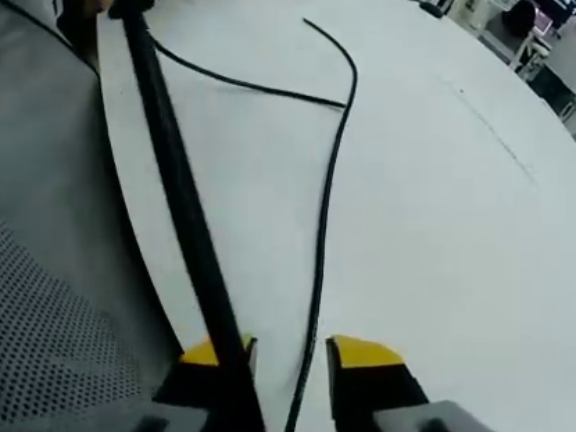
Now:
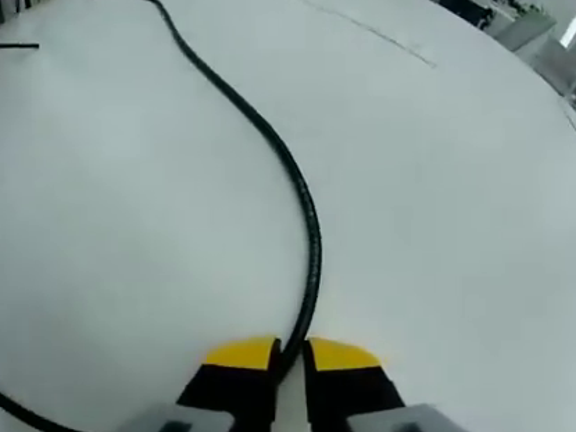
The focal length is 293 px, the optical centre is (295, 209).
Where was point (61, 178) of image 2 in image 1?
[343, 221]
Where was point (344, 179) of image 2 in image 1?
[488, 268]
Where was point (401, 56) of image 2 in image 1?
[519, 173]
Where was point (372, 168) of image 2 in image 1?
[499, 264]
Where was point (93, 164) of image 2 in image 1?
[366, 219]
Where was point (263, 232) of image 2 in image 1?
[456, 289]
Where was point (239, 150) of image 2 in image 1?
[446, 237]
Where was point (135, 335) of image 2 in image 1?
[400, 333]
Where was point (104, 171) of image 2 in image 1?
[376, 228]
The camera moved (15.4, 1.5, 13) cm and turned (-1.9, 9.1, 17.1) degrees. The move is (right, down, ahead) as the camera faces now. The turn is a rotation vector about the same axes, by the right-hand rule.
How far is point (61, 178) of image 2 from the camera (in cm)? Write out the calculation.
Match in image 1: (343, 221)
Lens distortion: too large to triangulate
Estimated depth: about 14.4 cm
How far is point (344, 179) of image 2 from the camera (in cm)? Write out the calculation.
Match in image 1: (488, 268)
Lens distortion: too large to triangulate
Estimated depth: about 18.2 cm
